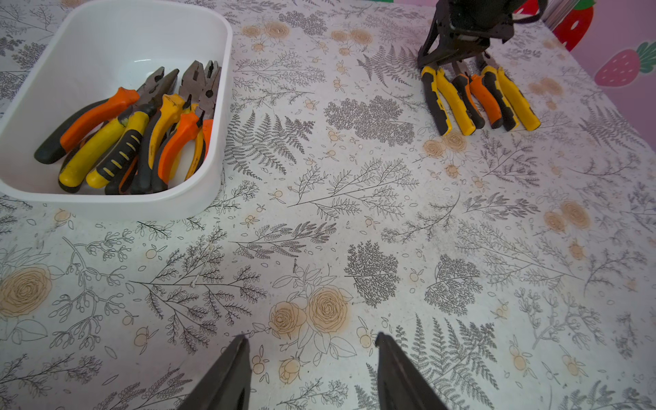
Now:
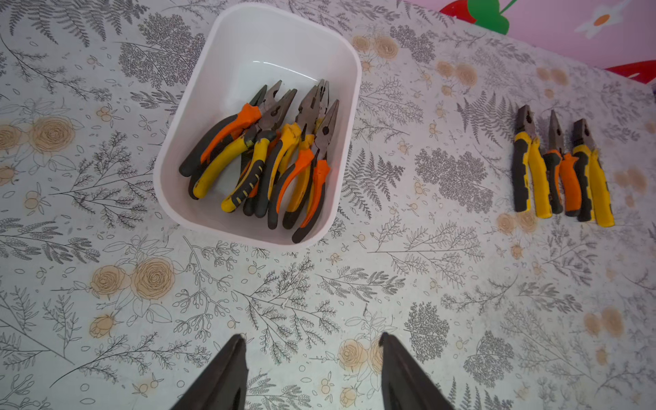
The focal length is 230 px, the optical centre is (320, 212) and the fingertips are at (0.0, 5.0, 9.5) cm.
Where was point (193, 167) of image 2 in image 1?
[52, 151]
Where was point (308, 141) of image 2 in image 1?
[194, 108]
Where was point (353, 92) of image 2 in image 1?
[224, 47]
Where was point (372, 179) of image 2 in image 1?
[282, 138]
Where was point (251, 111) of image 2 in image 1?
[126, 94]
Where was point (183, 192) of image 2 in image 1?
[51, 184]
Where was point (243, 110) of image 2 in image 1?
[117, 94]
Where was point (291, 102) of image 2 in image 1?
[173, 80]
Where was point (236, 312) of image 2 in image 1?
[134, 305]
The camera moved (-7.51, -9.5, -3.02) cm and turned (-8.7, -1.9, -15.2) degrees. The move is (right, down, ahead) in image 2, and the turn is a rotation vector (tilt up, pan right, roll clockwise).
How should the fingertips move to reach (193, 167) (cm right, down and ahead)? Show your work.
In image 1: (52, 151)
Lens distortion: small
With the camera's turn undone = (52, 151) rotated by (8.7, 1.9, 15.2) degrees = (80, 43)
Shift in y = 43 - 167 = -124 px
Pixels from centre = 43 - 212 = -169 px
Depth = (focal length · move down - pixels from centre · move ahead) / shift = (230 · (-9.5) - (-169) · (-3.02)) / (-124) = (-2185 - 510.38) / (-124) = -2695.38 / (-124) = 21.7 cm
Right of the camera ≈ -12.0 cm
Down from the camera ≈ -4.0 cm
Offset = (right, down, depth) - fingertips = (-12.0, -4.0, 21.7) - (0.0, 5.0, 9.5) = (-12.0, -9.0, 12.2) cm
Is that point where the fingertips would close? no
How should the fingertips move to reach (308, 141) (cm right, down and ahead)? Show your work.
In image 1: (194, 108)
Lens distortion: small
With the camera's turn undone = (194, 108) rotated by (8.7, 1.9, 15.2) degrees = (231, 33)
Shift in y = 33 - 141 = -108 px
Pixels from centre = 33 - 212 = -179 px
Depth = (focal length · move down - pixels from centre · move ahead) / shift = (230 · (-9.5) - (-179) · (-3.02)) / (-108) = (-2185 - 540.58) / (-108) = -2725.58 / (-108) = 25.2 cm
Right of the camera ≈ -1.3 cm
Down from the camera ≈ -7.3 cm
Offset = (right, down, depth) - fingertips = (-1.3, -7.3, 25.2) - (0.0, 5.0, 9.5) = (-1.3, -12.3, 15.7) cm
Is that point where the fingertips would close? no
